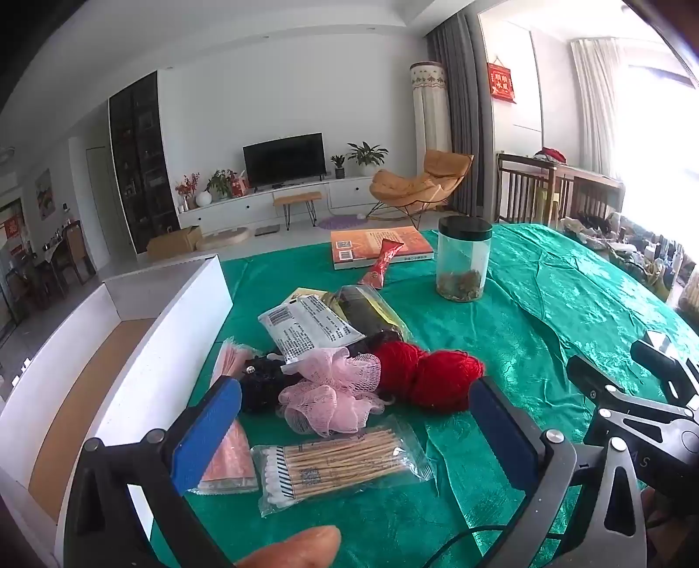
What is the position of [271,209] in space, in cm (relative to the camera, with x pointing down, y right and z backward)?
(-95.8, -87.7, -266.1)

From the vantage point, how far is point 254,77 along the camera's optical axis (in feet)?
6.62

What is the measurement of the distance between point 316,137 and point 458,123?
1505 mm

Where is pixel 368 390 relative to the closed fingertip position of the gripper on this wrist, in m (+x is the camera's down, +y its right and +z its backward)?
(0.048, 0.013, -0.106)

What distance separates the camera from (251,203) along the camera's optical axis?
2595mm

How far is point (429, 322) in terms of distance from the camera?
1.207 ft

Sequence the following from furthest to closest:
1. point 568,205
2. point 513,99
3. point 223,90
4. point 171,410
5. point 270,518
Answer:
point 568,205 > point 223,90 > point 513,99 > point 171,410 > point 270,518

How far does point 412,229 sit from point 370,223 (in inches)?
73.12

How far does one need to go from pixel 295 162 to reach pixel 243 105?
947 millimetres

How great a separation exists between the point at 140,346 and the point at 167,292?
257mm

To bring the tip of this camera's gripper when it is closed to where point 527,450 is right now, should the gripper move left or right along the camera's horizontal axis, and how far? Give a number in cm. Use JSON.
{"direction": "right", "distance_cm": 5.2}

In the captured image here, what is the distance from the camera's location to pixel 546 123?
1.88m

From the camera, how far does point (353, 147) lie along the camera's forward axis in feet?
8.62

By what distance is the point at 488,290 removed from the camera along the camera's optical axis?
417 mm

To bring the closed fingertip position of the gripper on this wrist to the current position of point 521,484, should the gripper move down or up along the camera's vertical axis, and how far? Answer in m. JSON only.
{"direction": "down", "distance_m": 0.021}

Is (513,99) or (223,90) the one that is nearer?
(513,99)

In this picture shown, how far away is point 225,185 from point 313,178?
99.9cm

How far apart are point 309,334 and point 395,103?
10.266 ft

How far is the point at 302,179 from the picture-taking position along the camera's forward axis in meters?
2.74

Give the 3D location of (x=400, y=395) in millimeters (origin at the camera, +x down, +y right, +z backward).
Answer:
(90, 44, -240)

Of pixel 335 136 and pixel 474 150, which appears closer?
pixel 474 150

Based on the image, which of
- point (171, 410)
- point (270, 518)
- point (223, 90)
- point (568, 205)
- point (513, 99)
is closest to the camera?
point (270, 518)

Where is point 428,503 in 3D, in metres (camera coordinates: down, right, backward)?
(0.163, 0.060, -0.164)

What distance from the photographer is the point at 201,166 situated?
2.41m

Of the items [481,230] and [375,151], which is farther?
[375,151]

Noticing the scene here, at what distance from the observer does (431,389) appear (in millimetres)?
223

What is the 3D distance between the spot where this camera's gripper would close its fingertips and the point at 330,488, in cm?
11.8
